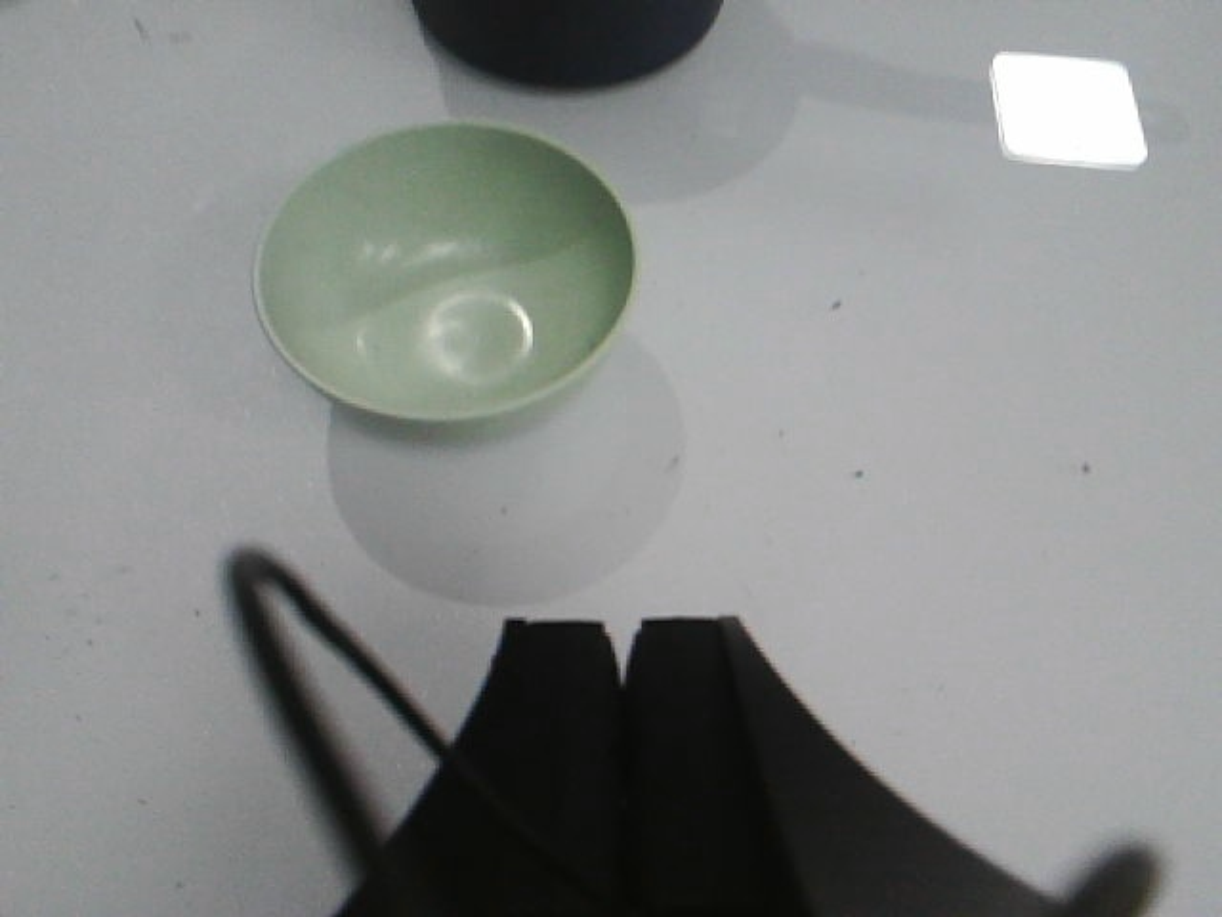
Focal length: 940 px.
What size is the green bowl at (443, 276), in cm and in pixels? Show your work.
Physical span ≈ 13.4 cm
Edge pixels: (254, 273), (632, 273)
Apparent span = 632 − 254 = 378 px
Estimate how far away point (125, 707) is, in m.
0.309
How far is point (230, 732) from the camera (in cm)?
30.7
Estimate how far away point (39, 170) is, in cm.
41.4
